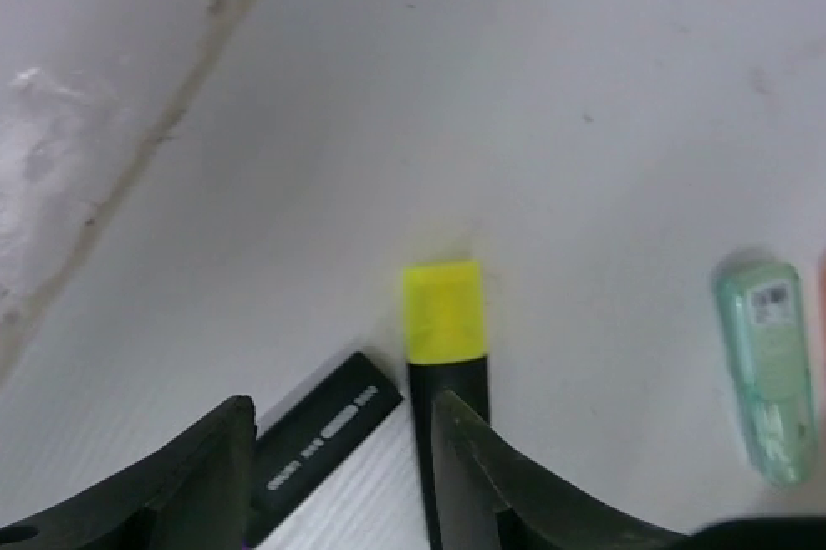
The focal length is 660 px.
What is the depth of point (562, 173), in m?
0.226
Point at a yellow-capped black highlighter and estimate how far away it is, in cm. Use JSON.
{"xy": [443, 336], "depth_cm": 21.5}
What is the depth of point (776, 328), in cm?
22.9
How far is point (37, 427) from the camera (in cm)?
22.0
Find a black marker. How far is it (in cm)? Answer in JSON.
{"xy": [325, 443], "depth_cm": 21.9}
